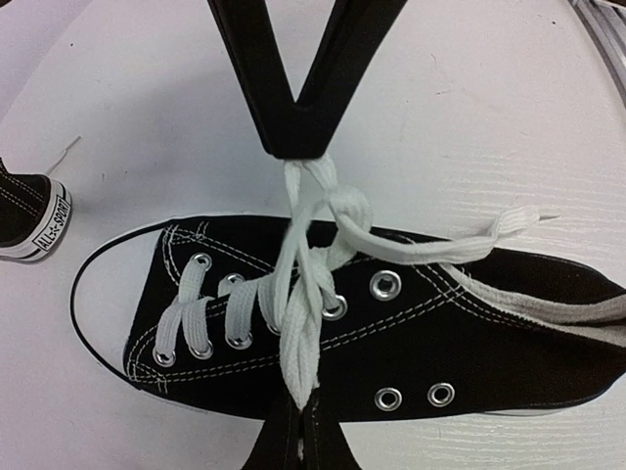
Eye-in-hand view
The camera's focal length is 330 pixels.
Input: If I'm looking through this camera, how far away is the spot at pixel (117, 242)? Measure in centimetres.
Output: It's roughly 14.4 cm from the lens.
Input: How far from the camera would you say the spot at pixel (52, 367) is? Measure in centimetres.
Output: About 16.4 cm from the camera.
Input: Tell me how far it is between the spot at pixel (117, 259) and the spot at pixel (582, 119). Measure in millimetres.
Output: They're about 276 mm apart.
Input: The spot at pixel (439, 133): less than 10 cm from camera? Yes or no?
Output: no
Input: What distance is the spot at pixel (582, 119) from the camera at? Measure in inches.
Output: Roughly 6.0 in.
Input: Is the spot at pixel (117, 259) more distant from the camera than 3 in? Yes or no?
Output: yes
